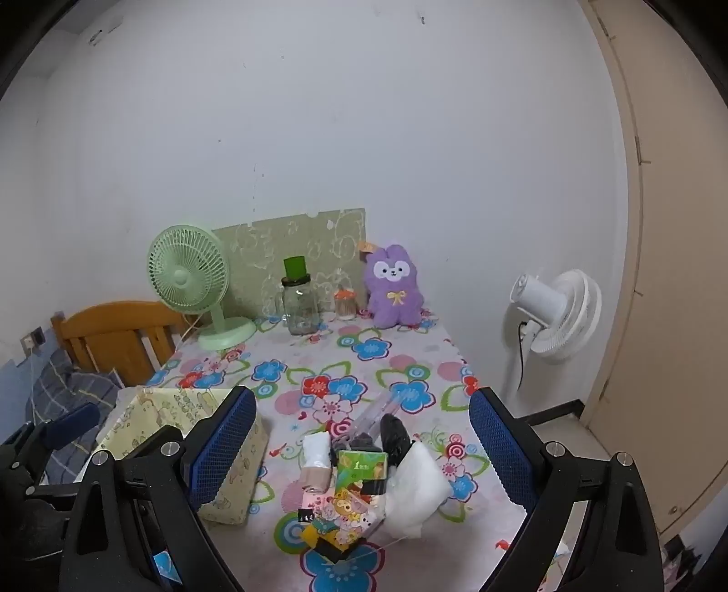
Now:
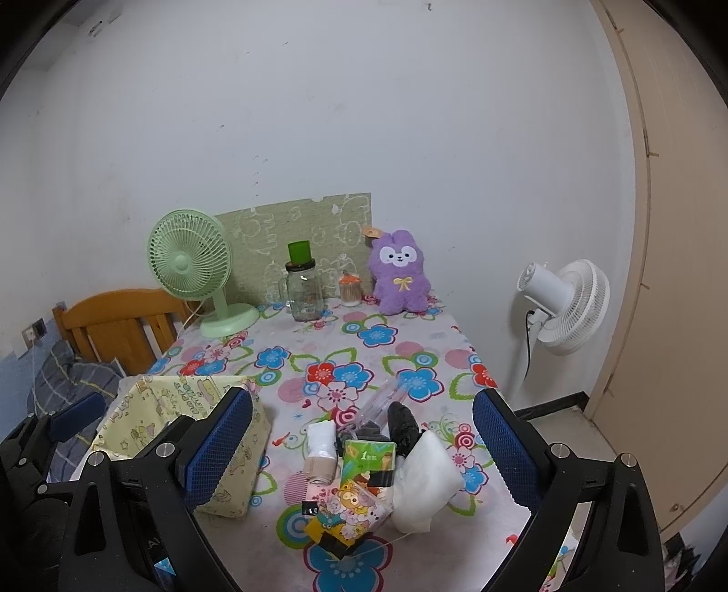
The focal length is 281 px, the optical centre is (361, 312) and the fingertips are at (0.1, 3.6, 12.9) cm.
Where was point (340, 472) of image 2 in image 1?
[334, 481]
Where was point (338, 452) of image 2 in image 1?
[332, 462]
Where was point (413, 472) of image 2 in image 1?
[404, 480]
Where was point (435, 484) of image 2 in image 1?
[425, 492]
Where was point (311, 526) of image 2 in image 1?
[307, 532]
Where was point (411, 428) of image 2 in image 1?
[402, 439]
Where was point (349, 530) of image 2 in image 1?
[343, 535]
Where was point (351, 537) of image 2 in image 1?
[345, 542]
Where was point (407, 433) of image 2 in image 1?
[399, 444]
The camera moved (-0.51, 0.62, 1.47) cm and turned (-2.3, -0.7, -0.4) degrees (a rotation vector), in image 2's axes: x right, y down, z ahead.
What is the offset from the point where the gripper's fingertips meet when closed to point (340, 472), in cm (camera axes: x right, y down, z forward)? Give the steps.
Match in image 1: (334, 481)
Lens distortion: too large to triangulate
Estimated depth ≈ 28.9 cm
Right of the camera ≈ -2.5 cm
Down from the camera ≈ 18.7 cm
Offset = (right, down, depth) - fingertips = (-2.5, 18.7, 28.9) - (0.1, 3.6, 12.9) = (-2.6, 15.1, 16.0) cm
Between the fingers? no
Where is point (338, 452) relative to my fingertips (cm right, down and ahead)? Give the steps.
Match in image 1: (332, 462)
Lens distortion: too large to triangulate
Estimated depth ≈ 30.2 cm
Right of the camera ≈ -2.8 cm
Down from the camera ≈ 16.6 cm
Offset = (right, down, depth) - fingertips = (-2.8, 16.6, 30.2) - (0.1, 3.6, 12.9) = (-2.9, 13.0, 17.3) cm
Between the fingers? no
